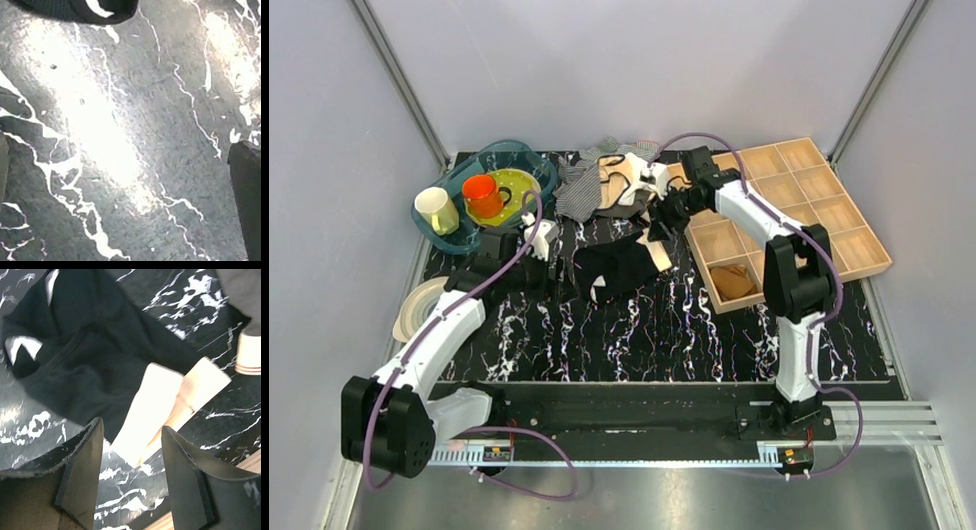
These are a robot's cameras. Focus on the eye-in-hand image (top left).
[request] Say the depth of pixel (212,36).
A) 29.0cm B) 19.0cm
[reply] A)
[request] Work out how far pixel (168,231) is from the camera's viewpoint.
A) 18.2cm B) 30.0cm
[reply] B)
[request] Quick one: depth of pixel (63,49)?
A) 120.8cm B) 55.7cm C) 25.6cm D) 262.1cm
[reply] C)
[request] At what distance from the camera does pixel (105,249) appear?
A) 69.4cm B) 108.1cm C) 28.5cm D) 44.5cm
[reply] C)
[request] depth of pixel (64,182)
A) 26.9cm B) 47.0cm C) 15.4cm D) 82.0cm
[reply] A)
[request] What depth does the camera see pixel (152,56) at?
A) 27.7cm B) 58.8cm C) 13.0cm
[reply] A)
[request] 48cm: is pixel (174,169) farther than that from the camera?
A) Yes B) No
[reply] B)
